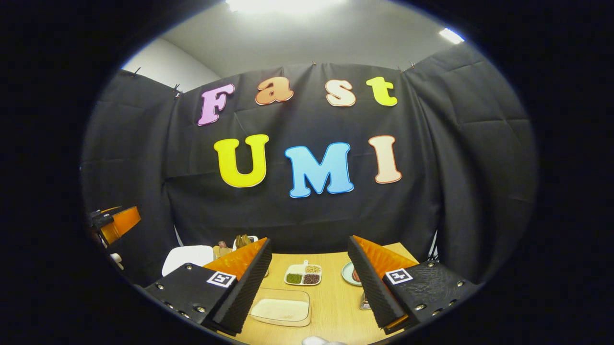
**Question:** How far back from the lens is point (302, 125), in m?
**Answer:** Somewhere near 0.833 m.

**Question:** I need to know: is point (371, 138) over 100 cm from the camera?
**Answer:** no

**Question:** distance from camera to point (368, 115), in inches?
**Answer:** I'd say 32.9 in.

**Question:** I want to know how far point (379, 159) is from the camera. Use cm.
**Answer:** 82.1 cm, roughly.

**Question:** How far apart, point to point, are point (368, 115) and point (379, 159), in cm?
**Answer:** Best guess: 32.4 cm.

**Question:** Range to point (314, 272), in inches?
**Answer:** 21.8 in or so.

